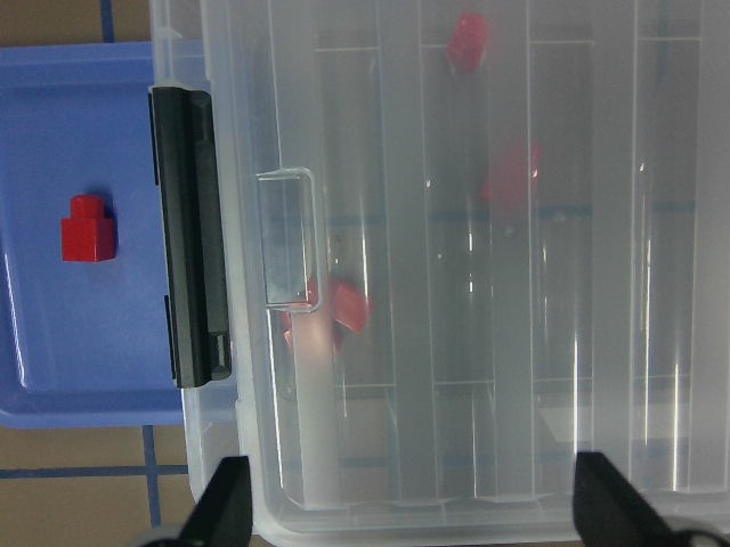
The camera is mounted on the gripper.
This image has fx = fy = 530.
Taking depth into account, the spot at pixel column 165, row 383 and the spot at pixel column 135, row 193 are 0.176 m apart.
The straight-line distance between the spot at pixel column 89, row 136 and the spot at pixel column 137, row 353 is 0.198 m.
The spot at pixel column 583, row 504 sits 0.140 m from the camera.
The vector from the spot at pixel column 583, row 504 to the spot at pixel column 113, row 236 has a length of 0.445 m.
The camera's distance to the spot at pixel column 135, row 193 comes out to 0.468 m.
The camera is separated from the spot at pixel column 137, row 353 by 0.487 m.
From the look of it, the spot at pixel column 113, row 236 is 0.470 m from the camera.
In camera coordinates, the spot at pixel column 89, row 136 has a depth of 0.461 m.
